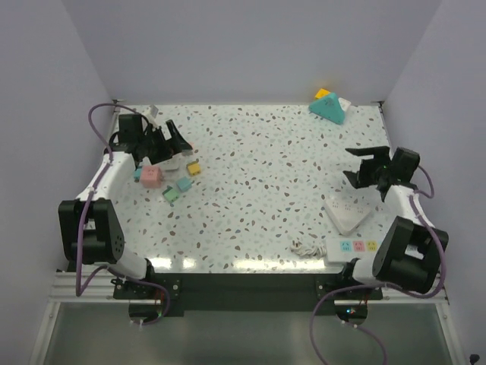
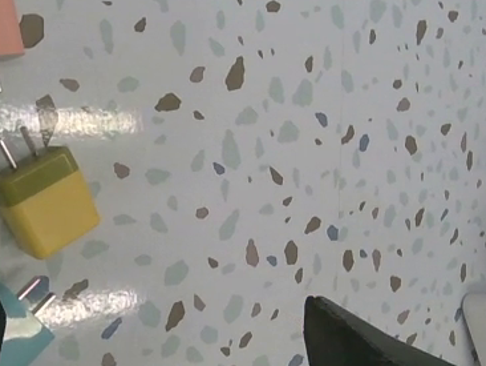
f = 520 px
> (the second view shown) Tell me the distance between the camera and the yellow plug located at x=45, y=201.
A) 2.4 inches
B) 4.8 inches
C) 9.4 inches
C) 9.4 inches
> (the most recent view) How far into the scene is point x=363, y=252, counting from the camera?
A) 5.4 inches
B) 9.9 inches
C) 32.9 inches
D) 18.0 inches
D) 18.0 inches
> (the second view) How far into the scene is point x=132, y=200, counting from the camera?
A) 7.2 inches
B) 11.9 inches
B) 11.9 inches
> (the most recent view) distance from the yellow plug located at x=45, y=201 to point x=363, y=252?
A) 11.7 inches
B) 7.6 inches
A) 11.7 inches
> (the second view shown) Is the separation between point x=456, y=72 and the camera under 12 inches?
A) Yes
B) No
B) No
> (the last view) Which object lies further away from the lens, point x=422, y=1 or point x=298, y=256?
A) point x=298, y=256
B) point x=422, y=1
B) point x=422, y=1
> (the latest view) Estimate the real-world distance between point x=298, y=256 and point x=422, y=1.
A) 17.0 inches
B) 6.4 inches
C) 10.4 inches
C) 10.4 inches
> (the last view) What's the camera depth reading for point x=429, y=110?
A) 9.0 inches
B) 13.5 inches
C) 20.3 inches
C) 20.3 inches
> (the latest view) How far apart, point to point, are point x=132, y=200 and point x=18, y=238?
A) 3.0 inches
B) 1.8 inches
A) 3.0 inches
